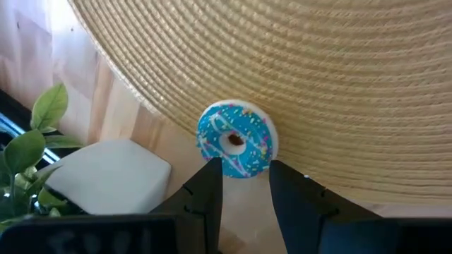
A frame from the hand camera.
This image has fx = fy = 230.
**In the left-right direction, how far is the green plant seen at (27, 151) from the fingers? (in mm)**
left: 119 millimeters

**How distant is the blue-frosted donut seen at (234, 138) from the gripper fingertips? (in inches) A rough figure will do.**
about 1 inch

